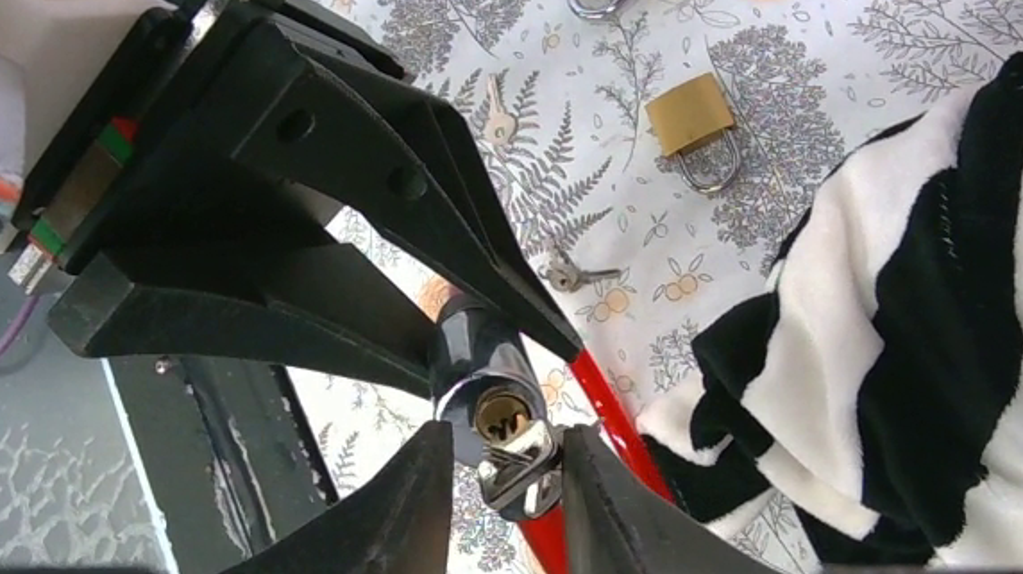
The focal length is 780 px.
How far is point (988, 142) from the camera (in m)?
0.252
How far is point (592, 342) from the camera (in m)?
0.400
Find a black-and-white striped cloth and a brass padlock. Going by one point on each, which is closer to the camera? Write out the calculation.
Black-and-white striped cloth: pixel (923, 388), depth ≈ 26.8 cm
Brass padlock: pixel (691, 118), depth ≈ 38.3 cm
Depths: 26.8 < 38.3
Closer to the camera: black-and-white striped cloth
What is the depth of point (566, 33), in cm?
43.3
